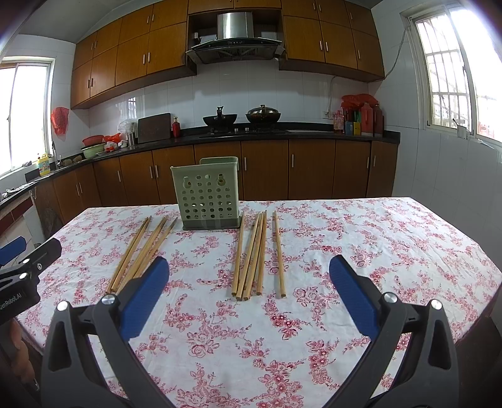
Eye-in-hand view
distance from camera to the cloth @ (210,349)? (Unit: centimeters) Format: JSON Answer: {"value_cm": 16.4}
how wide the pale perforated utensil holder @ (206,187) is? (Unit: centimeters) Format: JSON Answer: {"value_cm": 12.8}
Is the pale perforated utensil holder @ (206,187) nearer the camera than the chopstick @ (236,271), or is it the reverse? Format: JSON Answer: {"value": "chopstick"}
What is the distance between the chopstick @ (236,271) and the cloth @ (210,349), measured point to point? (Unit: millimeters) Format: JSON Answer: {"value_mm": 131}
